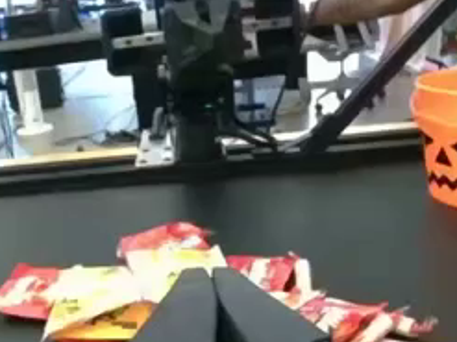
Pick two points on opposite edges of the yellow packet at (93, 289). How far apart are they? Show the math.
True size: about 6.4 cm
Edge pixels: (51, 305), (129, 276)
Apparent size = sqrt((129 - 51)^2 + (305 - 276)^2) = 83 px
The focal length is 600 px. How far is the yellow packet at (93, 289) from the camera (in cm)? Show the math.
Distance = focal length * true size / apparent size = 600 * 6.4 / 83 = 46.3 cm
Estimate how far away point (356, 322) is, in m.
0.393
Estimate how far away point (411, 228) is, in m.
0.539
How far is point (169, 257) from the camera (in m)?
0.494
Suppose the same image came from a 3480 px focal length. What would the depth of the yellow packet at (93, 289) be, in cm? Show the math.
Distance = focal length * true size / apparent size = 3480 * 6.4 / 83 = 268.3 cm
